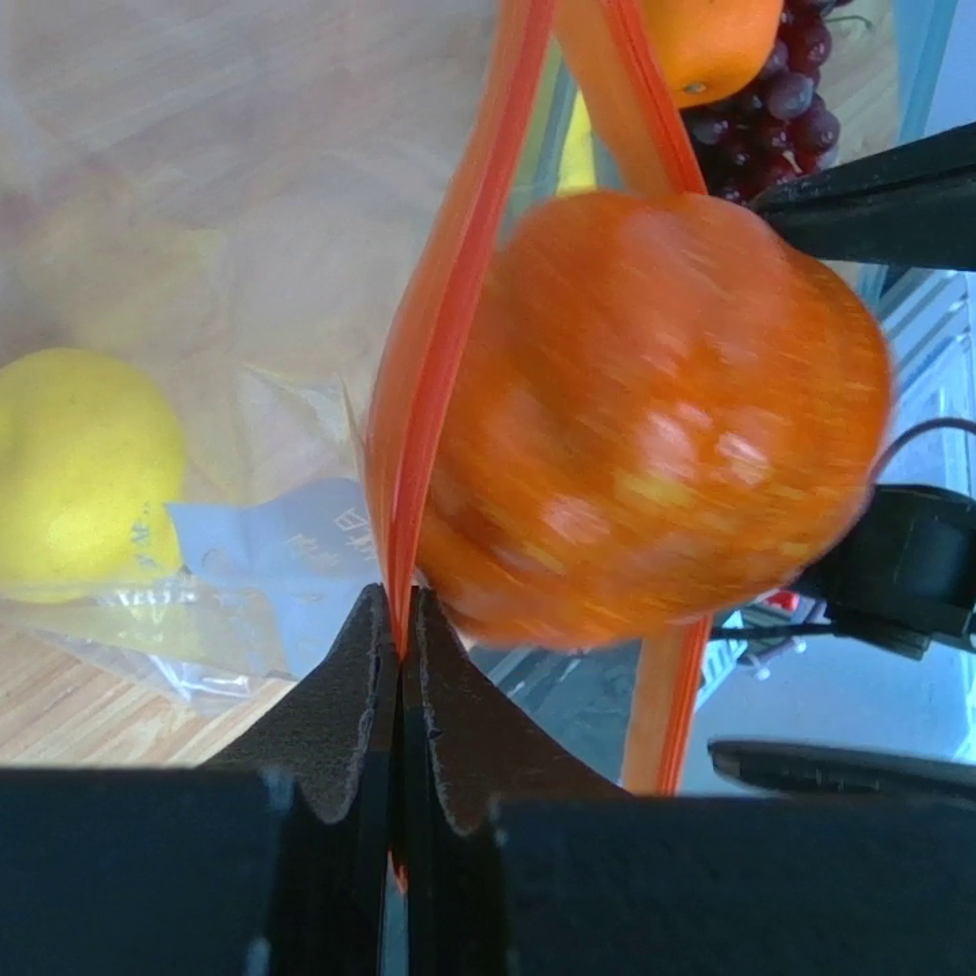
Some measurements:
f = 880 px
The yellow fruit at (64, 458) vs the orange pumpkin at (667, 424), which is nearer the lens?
The orange pumpkin.
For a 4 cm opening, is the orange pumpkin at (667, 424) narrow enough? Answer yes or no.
No.
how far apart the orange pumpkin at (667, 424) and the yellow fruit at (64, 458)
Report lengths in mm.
184 mm.
